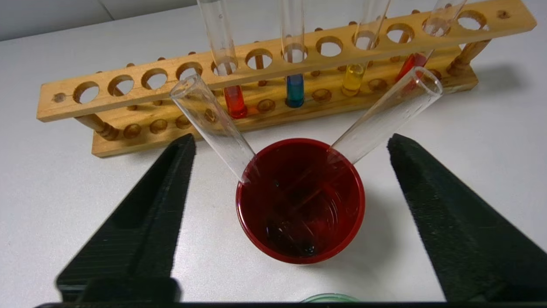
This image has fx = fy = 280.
(1) How far from the camera would you say the blue tube near x=294, y=88 is, in cm?
Solution: 27.3
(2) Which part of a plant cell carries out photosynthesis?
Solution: The chloroplast
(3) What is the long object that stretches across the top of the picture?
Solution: It is a wooden test tube rack with round holes.
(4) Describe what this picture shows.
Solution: A gripper is above a white surface with a red cup holding two clear tubes, in front of a wooden rack with tubes of coloured liquid.
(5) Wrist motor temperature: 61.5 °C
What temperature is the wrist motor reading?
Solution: 61.5 °C
(6) The wooden rack near x=273, y=66 is how far from the spot at x=417, y=259, in cm?
Solution: 20.8
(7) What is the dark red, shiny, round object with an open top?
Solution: A cup
